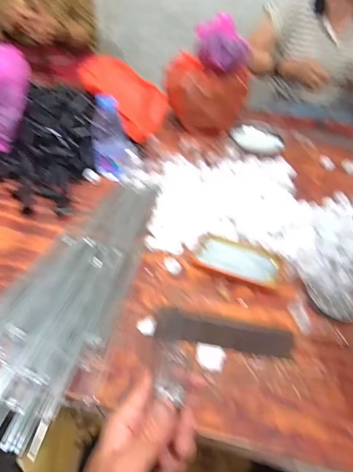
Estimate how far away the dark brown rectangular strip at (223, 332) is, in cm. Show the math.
Opposite edges: (155, 321), (294, 343)
Physical size ≈ 19.9 cm
Size in the image = √((294 − 155)² + (343 − 321)²) = 141 px
Focal length ≈ 350 px
Depth = focal length × physical size ÷ size in the image = 350 × 19.9 ÷ 141 = 49.4 cm
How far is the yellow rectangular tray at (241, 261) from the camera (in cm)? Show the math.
Opposite edges: (196, 245), (279, 273)
Physical size ≈ 14.9 cm
Size in the image = √((279 − 196)² + (273 − 245)²) = 88 px
Depth = focal length × physical size ÷ size in the image = 350 × 14.9 ÷ 88 = 59.3 cm
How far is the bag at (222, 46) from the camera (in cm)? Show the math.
Opposite edges: (204, 22), (234, 71)
Physical size ≈ 13.7 cm
Size in the image = √((234 − 204)² + (71 − 22)²) = 57 px
Depth = focal length × physical size ÷ size in the image = 350 × 13.7 ÷ 57 = 84.1 cm
